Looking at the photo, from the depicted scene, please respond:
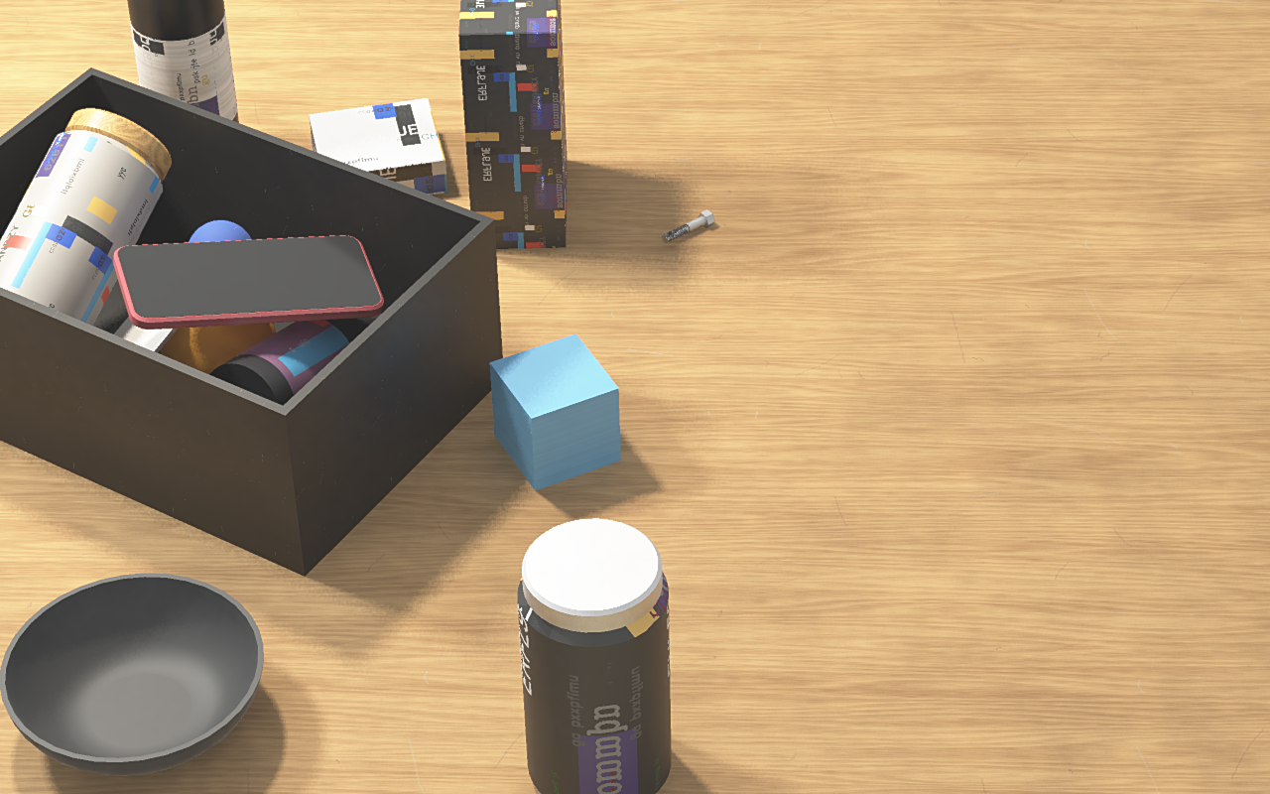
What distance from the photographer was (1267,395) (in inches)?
72.89

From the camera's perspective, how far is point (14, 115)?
209.2cm

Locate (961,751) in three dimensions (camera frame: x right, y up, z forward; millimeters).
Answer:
(172, -186, 1640)

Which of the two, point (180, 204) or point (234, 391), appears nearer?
point (234, 391)

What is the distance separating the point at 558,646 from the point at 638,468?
297 mm

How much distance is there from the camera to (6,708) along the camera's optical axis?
5.328 feet

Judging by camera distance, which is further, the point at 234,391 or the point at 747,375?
the point at 747,375

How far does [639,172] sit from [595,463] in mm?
289

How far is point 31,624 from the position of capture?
5.484ft

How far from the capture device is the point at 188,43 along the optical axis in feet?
6.410

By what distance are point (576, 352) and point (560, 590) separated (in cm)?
30.5

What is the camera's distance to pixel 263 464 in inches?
67.29

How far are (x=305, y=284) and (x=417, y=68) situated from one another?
370mm

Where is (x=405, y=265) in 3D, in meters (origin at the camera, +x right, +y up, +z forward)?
(-0.137, 0.078, 1.858)

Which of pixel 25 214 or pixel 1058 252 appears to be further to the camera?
pixel 1058 252

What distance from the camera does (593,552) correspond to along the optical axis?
1546mm

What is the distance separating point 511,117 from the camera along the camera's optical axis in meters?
1.905
